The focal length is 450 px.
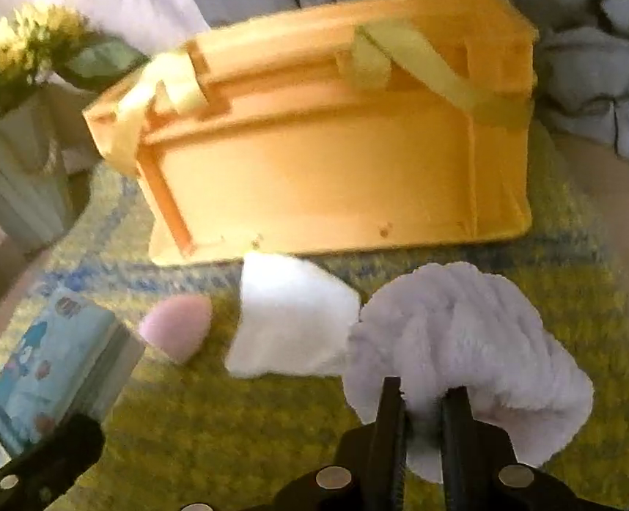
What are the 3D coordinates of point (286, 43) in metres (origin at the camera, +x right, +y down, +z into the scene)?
(-0.034, -0.191, 0.382)

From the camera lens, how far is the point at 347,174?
10.97 inches

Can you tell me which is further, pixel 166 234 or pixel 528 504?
pixel 166 234

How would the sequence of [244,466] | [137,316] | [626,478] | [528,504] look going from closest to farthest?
[528,504]
[626,478]
[244,466]
[137,316]

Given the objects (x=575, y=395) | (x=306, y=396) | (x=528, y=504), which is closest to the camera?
(x=528, y=504)

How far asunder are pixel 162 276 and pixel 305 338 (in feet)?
0.496

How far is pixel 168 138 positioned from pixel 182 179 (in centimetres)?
3.4

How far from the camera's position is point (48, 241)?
1.572 ft

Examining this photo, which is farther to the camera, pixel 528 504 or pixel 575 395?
pixel 575 395

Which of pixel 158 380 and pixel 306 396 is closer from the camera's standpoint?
pixel 306 396

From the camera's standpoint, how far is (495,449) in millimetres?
79

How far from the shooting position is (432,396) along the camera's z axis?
0.346 ft

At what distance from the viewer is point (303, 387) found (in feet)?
0.777

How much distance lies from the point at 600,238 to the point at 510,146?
0.305ft

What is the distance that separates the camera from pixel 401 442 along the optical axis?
8.8 cm

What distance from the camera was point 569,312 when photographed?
223 millimetres

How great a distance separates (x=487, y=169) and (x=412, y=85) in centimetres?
7.4

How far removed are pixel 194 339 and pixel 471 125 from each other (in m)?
0.205

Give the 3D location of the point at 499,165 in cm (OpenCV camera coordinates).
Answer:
(11.1, -5.6, 25.6)

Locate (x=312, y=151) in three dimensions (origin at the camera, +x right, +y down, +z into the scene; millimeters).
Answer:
(-2, -63, 270)

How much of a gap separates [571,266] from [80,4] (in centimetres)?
57.5

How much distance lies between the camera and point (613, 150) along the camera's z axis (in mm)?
348

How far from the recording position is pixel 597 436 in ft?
0.544
